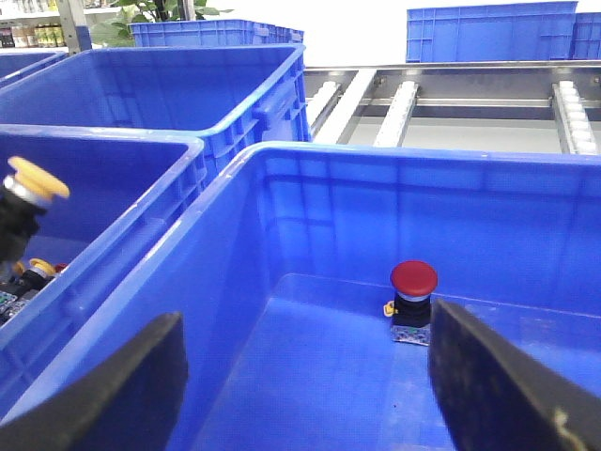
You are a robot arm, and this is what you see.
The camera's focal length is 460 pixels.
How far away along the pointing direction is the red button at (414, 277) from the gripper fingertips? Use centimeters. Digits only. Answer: 23.4
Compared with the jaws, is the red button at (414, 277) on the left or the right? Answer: right
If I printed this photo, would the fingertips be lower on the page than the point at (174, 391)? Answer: no
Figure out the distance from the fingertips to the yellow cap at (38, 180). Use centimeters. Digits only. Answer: 26.1
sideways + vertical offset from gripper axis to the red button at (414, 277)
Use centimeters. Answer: right: 9.3; down: 10.8
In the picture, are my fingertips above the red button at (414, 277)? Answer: no
